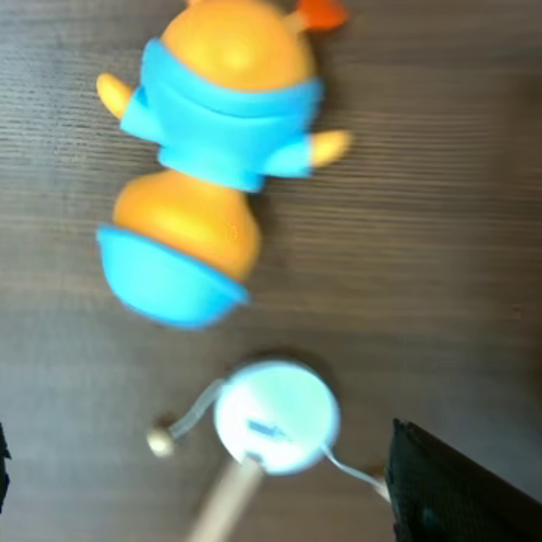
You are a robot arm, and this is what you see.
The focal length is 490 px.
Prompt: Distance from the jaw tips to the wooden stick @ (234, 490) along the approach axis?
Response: 0.075 m

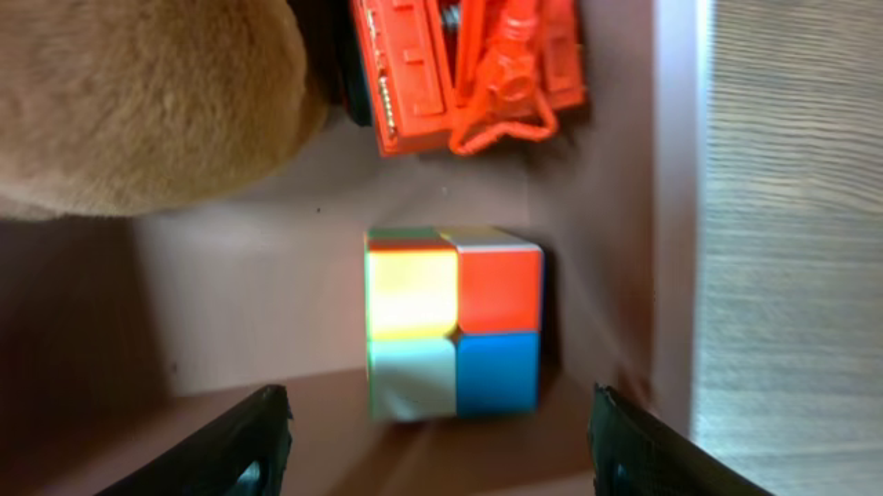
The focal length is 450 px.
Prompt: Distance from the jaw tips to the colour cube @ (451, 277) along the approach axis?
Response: 0.042 m

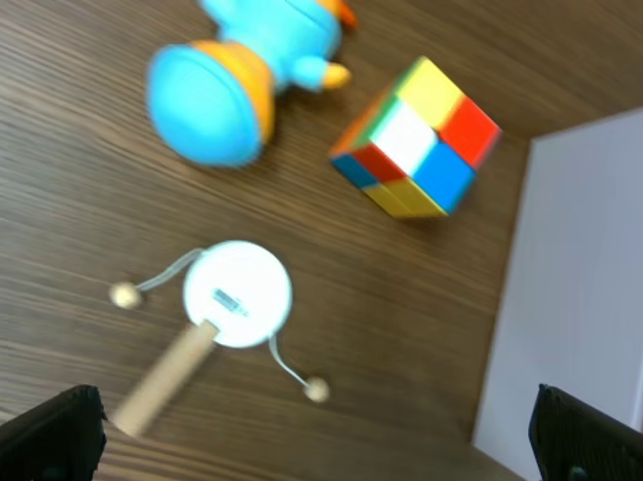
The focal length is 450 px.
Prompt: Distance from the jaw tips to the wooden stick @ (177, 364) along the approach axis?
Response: 0.086 m

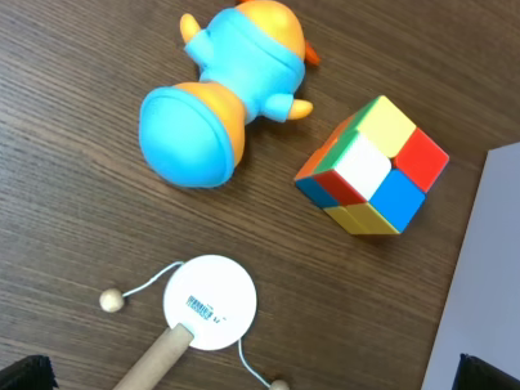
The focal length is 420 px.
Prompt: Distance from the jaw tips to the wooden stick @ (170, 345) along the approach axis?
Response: 0.092 m

